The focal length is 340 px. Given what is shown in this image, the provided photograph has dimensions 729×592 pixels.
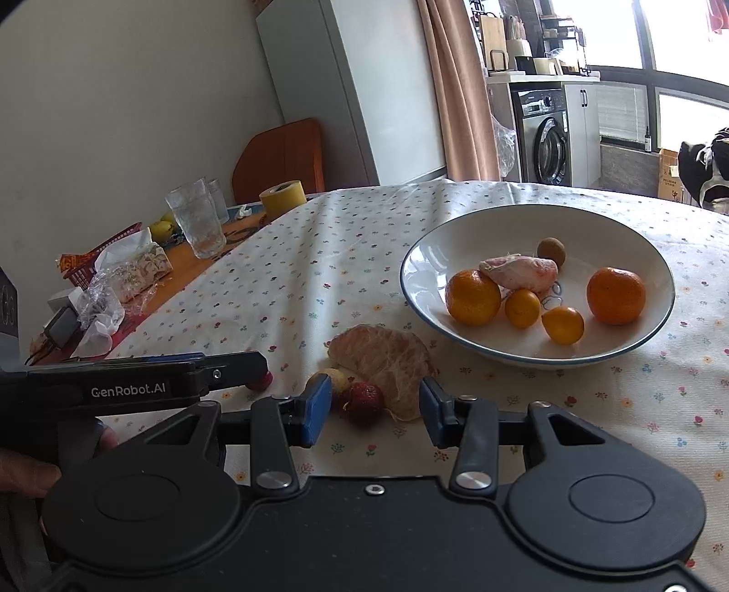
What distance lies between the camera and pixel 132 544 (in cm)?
3.2

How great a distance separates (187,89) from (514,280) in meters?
1.39

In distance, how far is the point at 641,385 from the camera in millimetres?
154

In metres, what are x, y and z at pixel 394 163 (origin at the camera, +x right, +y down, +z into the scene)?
(0.065, -0.454, 1.058)

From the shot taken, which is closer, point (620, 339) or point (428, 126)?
point (620, 339)

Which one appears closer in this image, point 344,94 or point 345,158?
point 344,94

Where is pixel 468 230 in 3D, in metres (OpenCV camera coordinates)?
(0.086, -0.065, 0.300)

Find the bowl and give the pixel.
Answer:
(524, 355)

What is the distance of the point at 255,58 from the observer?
3.589ft

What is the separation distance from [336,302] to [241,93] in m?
1.29

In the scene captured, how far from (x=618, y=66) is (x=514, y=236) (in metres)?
2.70

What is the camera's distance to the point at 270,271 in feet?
1.29

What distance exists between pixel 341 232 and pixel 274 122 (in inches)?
44.68

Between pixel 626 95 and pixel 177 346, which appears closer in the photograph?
pixel 177 346

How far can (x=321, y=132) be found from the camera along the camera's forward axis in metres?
1.11

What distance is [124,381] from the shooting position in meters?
0.11

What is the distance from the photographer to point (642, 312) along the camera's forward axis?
17.2 centimetres

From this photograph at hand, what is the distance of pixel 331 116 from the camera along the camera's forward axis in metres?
1.02

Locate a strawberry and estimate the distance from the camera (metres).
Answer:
[365, 397], 0.184 metres
